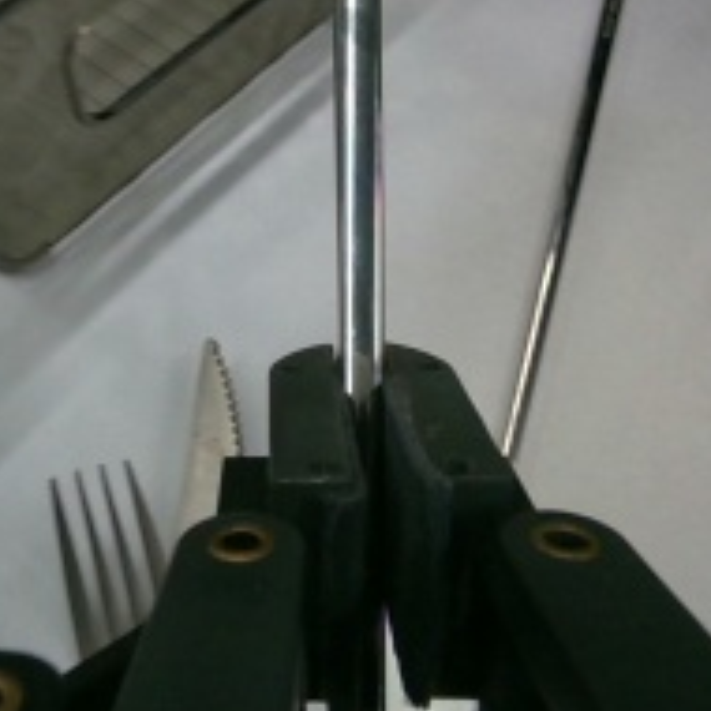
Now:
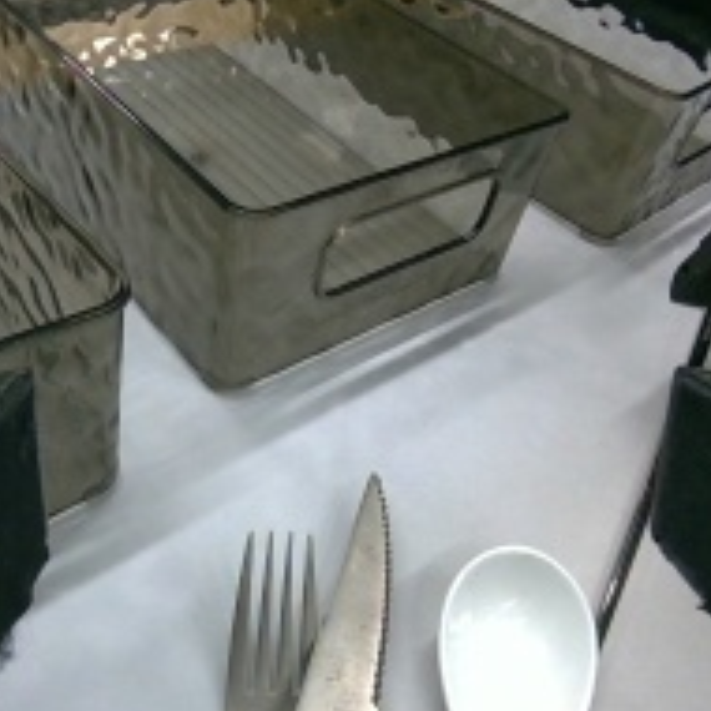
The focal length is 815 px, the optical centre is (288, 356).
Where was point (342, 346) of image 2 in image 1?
[157, 165]
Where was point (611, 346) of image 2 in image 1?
[493, 73]
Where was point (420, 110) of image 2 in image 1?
out of view
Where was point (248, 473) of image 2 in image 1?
[66, 370]
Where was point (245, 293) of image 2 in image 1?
out of view
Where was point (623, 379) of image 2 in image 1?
[510, 116]
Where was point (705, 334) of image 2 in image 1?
[606, 28]
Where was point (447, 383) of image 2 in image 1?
[295, 181]
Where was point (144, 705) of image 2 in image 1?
out of view
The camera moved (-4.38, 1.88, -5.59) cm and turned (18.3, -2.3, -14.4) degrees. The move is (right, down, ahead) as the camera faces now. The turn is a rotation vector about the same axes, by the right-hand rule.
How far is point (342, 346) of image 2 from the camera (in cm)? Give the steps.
In image 1: (157, 165)
Lens distortion: small
With the camera's turn undone = (157, 165) rotated by (-18.3, 2.3, 14.4) degrees = (211, 405)
Parallax in x = 211 - 342 = -131 px
Pixels from centre = 211 - 288 = -77 px
Depth = (focal length * move right - pixels from centre * move ahead) / parallax = (815 * (-4.38) - (-77) * (-5.59)) / (-131) = (-3569.7 - 430.43) / (-131) = -4000.13 / (-131) = 30.5 cm
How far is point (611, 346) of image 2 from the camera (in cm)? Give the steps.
In image 1: (493, 73)
Lens distortion: small
With the camera's turn undone = (493, 73) rotated by (-18.3, 2.3, 14.4) degrees = (548, 400)
Parallax in x = 548 - 611 = -63 px
Pixels from centre = 548 - 288 = 260 px
Depth = (focal length * move right - pixels from centre * move ahead) / parallax = (815 * (-4.38) - 260 * (-5.59)) / (-63) = (-3569.7 - (-1453.4)) / (-63) = -2116.3 / (-63) = 33.6 cm
